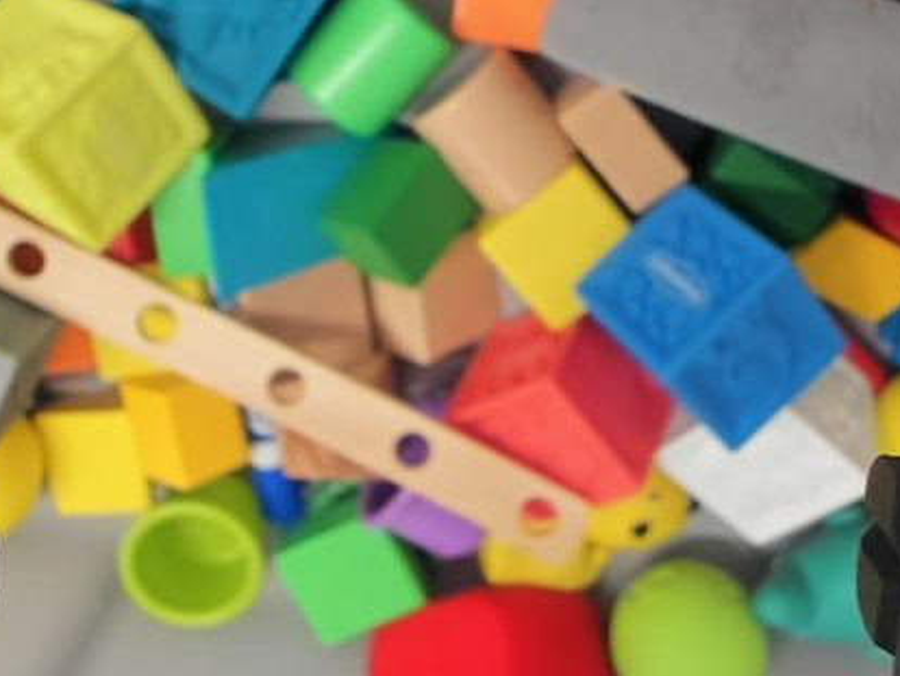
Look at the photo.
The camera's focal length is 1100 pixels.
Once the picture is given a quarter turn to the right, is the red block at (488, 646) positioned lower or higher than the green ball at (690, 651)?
Higher.

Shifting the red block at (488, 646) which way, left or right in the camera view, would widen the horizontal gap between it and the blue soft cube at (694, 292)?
Left.

